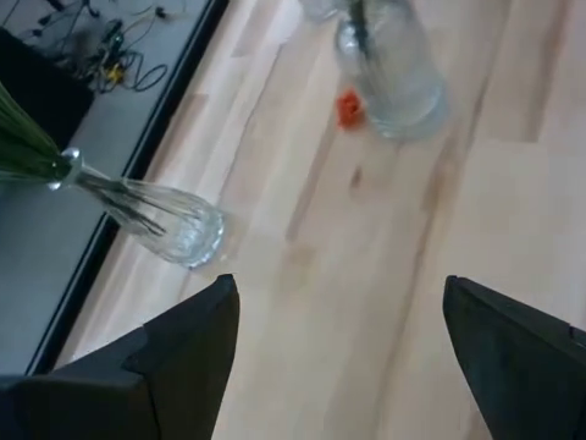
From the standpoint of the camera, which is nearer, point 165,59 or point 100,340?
point 100,340

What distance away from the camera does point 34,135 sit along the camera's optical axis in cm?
26.5

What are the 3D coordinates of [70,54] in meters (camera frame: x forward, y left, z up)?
(2.830, 1.567, 1.166)

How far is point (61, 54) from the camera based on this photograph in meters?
2.789

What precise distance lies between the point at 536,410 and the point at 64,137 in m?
2.844

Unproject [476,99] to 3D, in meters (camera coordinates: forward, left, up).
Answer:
(0.304, -0.144, 0.094)

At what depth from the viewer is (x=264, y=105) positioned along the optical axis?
0.426 meters

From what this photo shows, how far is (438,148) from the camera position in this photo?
12.00 inches

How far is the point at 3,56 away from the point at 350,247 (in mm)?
2559

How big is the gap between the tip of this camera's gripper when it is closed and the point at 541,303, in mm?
187

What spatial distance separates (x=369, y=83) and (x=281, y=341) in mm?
203

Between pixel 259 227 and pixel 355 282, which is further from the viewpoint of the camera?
pixel 259 227

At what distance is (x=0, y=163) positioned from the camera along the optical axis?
253 millimetres

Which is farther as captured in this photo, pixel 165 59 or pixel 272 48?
pixel 165 59

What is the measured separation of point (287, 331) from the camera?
0.313 m

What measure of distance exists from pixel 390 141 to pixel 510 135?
0.090 metres

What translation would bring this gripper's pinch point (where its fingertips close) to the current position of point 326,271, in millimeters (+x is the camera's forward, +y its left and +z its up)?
(206, -13, -21)

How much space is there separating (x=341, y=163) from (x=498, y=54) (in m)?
0.152

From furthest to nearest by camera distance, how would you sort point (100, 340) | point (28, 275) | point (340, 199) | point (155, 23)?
1. point (155, 23)
2. point (28, 275)
3. point (100, 340)
4. point (340, 199)

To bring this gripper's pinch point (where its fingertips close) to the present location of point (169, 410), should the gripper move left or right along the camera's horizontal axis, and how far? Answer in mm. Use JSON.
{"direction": "left", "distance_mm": 35}

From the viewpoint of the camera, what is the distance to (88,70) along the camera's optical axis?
2.719 m

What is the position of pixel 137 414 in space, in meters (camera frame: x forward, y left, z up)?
(0.055, 0.022, -0.027)

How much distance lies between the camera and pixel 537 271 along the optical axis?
9.44 inches

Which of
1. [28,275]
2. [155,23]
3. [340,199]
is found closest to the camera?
[340,199]

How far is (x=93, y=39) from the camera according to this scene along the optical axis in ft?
9.452

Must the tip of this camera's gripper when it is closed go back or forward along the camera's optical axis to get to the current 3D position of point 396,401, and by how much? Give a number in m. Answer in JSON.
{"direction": "forward", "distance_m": 0.145}

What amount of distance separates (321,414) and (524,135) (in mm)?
245
